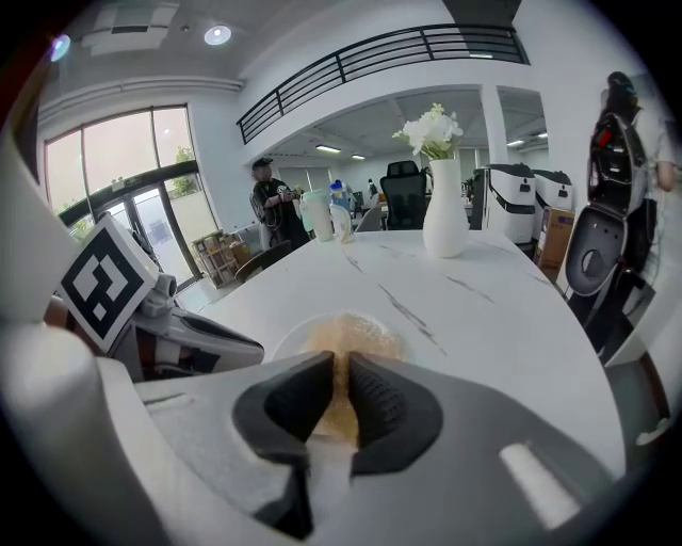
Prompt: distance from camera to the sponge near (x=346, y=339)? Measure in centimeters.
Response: 11.6 cm from the camera.

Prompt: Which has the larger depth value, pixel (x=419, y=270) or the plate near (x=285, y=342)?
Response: I'd go with pixel (x=419, y=270).

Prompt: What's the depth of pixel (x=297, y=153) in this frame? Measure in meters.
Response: 4.165 m.

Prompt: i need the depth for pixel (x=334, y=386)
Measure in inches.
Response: 3.9 in, roughly.

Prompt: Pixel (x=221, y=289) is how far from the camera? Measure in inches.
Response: Its depth is about 93.7 in.

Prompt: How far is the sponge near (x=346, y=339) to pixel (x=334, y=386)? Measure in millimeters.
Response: Estimated: 35 mm.

